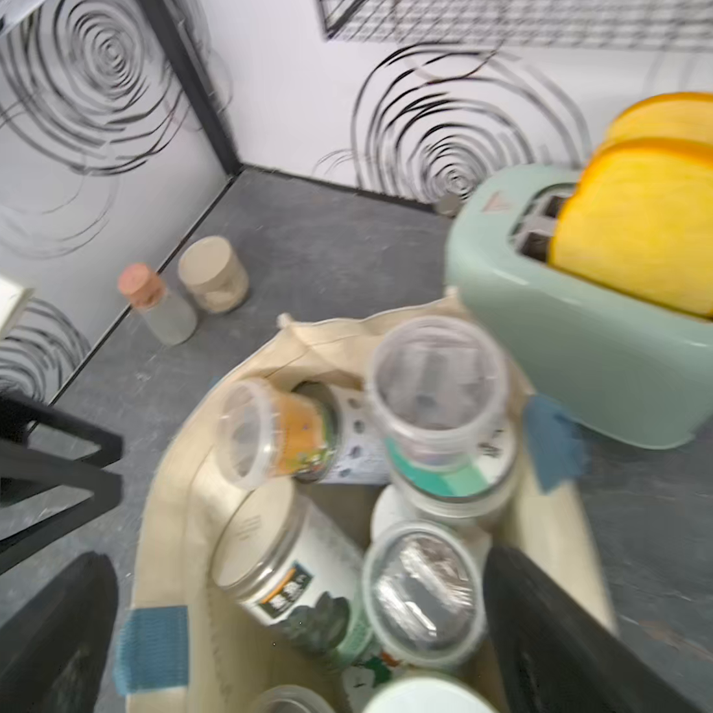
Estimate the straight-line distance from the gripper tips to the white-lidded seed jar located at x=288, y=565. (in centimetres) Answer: 20.7 centimeters
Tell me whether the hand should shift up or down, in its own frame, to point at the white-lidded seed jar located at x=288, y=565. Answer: down
